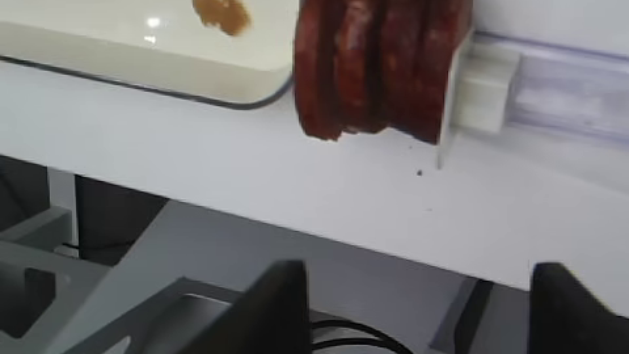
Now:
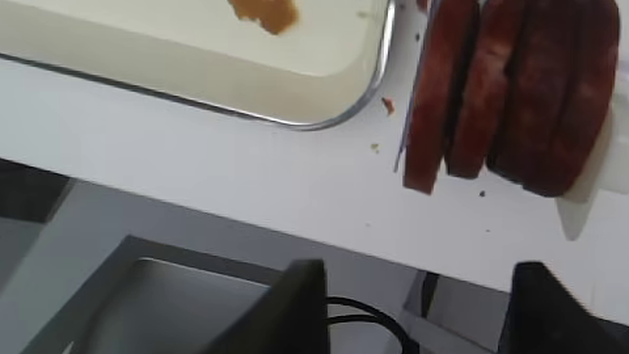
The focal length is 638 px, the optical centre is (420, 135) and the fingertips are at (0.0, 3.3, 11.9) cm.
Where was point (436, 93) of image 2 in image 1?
[310, 42]
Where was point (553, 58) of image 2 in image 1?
[408, 11]
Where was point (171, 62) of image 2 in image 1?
[150, 63]
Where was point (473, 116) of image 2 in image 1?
[342, 60]
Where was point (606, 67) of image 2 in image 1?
[449, 14]
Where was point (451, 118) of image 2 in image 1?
[326, 65]
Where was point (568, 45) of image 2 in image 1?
out of view
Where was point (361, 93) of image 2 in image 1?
[289, 72]
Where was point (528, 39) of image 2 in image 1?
out of view
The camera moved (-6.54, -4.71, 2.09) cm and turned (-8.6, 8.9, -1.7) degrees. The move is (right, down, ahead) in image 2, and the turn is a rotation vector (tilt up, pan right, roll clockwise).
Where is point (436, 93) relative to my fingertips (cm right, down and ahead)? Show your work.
In image 1: (310, 42)
Lens distortion: small
With the camera's turn undone = (310, 42) rotated by (8.6, -8.9, 1.7) degrees = (203, -70)
Shift in x = 203 - 436 = -233 px
Pixels from centre = 203 - 420 = -217 px
Depth = (focal length × move right - pixels from centre × move ahead) / shift = (638 × (-6.54) - (-217) × 2.09) / (-233) = (-4172.52 - (-453.53)) / (-233) = -3718.99 / (-233) = 16.0 cm
Right of the camera = (x - centre x) × depth / focal length = (436 - 420) × 16.0 / 638 = 0.4 cm
Down from the camera = (y - centre y) × depth / focal length = (93 - 135) × 16.0 / 638 = -1.1 cm
Offset = (right, down, depth) - fingertips = (0.4, -1.1, 16.0) - (0.0, 3.3, 11.9) = (0.4, -4.4, 4.1) cm
Would closing now pinch that exact spot? no
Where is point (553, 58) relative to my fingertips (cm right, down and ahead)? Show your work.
In image 1: (408, 11)
Lens distortion: small
With the camera's turn undone = (408, 11) rotated by (8.6, -8.9, 1.7) degrees = (310, -97)
Shift in x = 310 - 553 = -243 px
Pixels from centre = 310 - 420 = -110 px
Depth = (focal length × move right - pixels from centre × move ahead) / shift = (638 × (-6.54) - (-110) × 2.09) / (-243) = (-4172.52 - (-229.9)) / (-243) = -3942.62 / (-243) = 16.2 cm
Right of the camera = (x - centre x) × depth / focal length = (553 - 420) × 16.2 / 638 = 3.4 cm
Down from the camera = (y - centre y) × depth / focal length = (58 - 135) × 16.2 / 638 = -2.0 cm
Offset = (right, down, depth) - fingertips = (3.4, -2.0, 16.2) - (0.0, 3.3, 11.9) = (3.4, -5.3, 4.3) cm
Would closing now pinch that exact spot? no
